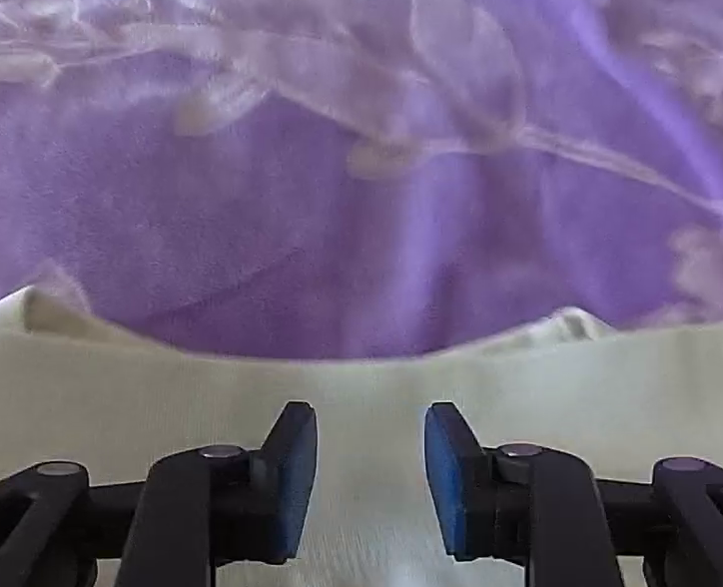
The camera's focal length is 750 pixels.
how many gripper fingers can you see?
there are two gripper fingers.
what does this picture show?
an open black gripper is over pale cream fabric, with purple fabric that has a light leafy pattern just beyond it.
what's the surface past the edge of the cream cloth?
it's a soft-looking purple fabric with a pale leaf and branch pattern.
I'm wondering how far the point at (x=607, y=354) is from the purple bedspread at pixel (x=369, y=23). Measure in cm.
Approx. 14.3 cm.
